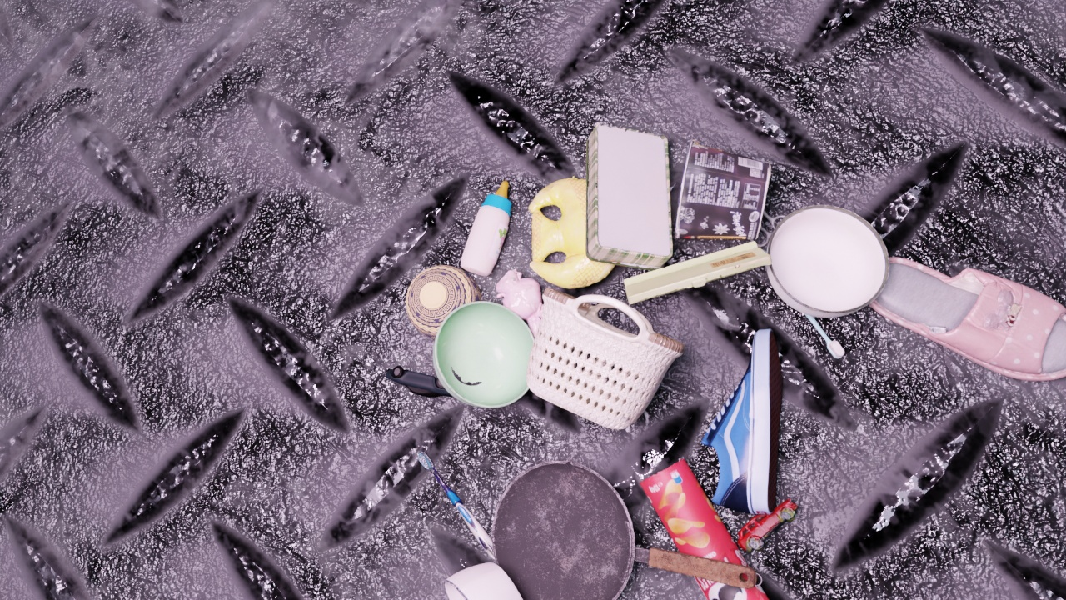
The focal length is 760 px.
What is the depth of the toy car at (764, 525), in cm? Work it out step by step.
Endpoints: (740, 548), (791, 500)
Real span ~ 9.0 cm
Span in pixels = sqrt((791 - 740)**2 + (548 - 500)**2) = 70 px
Depth = focal length * real span / span in pixels = 760 * 9.0 / 70 = 97.7 cm
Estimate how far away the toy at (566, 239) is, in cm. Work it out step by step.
Endpoints: (571, 177), (571, 288)
Real span ~ 16.0 cm
Span in pixels = 288 - 177 = 111 px
Depth = focal length * real span / span in pixels = 760 * 16.0 / 111 = 109.5 cm
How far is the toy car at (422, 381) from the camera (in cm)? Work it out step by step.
Endpoints: (385, 376), (451, 395)
Real span ~ 9.8 cm
Span in pixels = sqrt((451 - 385)**2 + (395 - 376)**2) = 69 px
Depth = focal length * real span / span in pixels = 760 * 9.8 / 69 = 107.9 cm
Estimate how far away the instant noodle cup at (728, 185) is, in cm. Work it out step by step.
Endpoints: (723, 150), (706, 238)
Real span ~ 12.1 cm
Span in pixels = sqrt((723 - 706)**2 + (238 - 150)**2) = 90 px
Depth = focal length * real span / span in pixels = 760 * 12.1 / 90 = 102.2 cm
